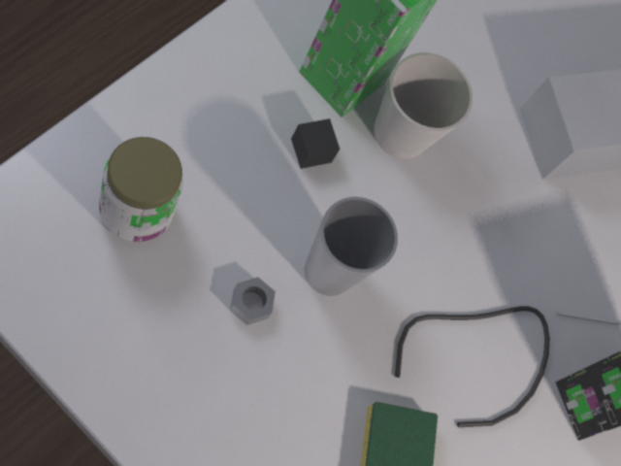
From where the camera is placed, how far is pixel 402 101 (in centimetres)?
113.6

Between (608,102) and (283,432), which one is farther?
(608,102)

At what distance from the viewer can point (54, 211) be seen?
1.021 metres

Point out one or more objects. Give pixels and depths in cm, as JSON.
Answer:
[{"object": "block", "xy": [314, 143], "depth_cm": 107.3}, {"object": "nut", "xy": [259, 290], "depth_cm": 102.9}]

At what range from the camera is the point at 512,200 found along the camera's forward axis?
1147 millimetres

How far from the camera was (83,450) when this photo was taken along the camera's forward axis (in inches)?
67.04

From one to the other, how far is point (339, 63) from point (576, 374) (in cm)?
39.0

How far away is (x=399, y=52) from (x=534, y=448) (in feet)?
1.381

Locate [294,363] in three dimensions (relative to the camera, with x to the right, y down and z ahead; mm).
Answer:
(-16, 127, 1025)

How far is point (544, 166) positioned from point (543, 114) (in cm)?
5.8

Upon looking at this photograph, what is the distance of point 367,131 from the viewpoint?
1.133 metres

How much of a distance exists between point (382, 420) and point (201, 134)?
34.4 centimetres

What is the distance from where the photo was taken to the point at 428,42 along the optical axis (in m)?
1.192

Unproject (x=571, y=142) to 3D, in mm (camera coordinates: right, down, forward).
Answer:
(273, -95, 1099)

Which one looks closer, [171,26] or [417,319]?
[417,319]

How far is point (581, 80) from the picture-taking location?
1.129m

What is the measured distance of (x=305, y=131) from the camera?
107.5 cm

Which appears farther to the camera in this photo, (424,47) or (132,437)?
(424,47)
